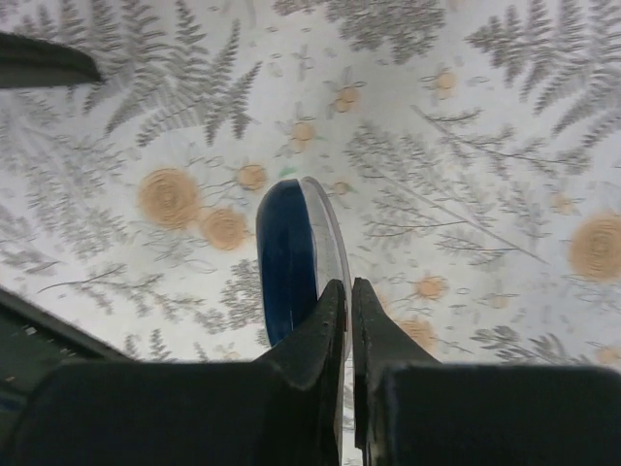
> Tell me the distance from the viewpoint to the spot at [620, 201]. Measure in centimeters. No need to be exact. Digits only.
26
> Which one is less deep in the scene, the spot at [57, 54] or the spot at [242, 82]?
spot at [57, 54]
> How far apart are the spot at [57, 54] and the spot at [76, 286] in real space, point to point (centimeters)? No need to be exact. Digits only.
23
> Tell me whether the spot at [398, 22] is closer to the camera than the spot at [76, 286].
Yes
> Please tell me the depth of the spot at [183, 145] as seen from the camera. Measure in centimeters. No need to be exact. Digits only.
28
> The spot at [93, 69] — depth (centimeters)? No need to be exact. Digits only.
11
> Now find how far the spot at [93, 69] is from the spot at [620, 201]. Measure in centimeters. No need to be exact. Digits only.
30
